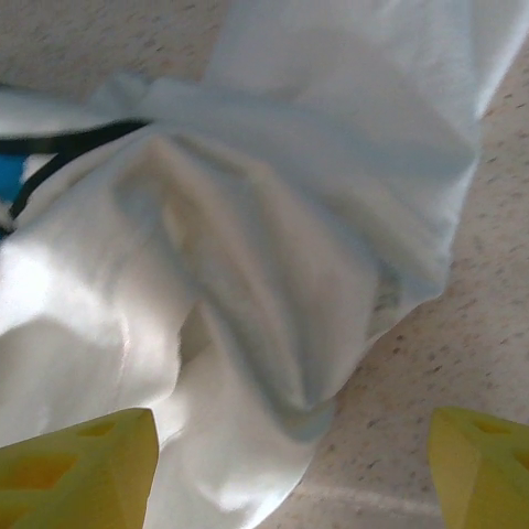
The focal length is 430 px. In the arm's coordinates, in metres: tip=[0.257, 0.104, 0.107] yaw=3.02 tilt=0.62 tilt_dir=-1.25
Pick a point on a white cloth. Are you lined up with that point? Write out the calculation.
White cloth: at (206, 272)
Spot straight below the gripper: (345, 380)
Gap right in the image ~ -0.044 m
Gap up in the image ~ 0.039 m
Image right, in the arm's axes = (cos(yaw), sin(yaw)) = (cos(3.02), sin(3.02)) = (-0.993, 0.121)
Image up, in the arm's axes = (-sin(yaw), cos(yaw)) = (-0.121, -0.993)
Move = gap right * image right + gap up * image up = -0.044 * (-0.993, 0.121) + 0.039 * (-0.121, -0.993) = (0.039, -0.044) m
Goal = tip + move = (0.257, 0.104) + (0.039, -0.044) = (0.296, 0.060) m
Distance to move = sqrt(0.039**2 + (-0.044)**2) = 0.059 m
Lined up (within 0.02 m)? 0.059 >= 0.02, so no
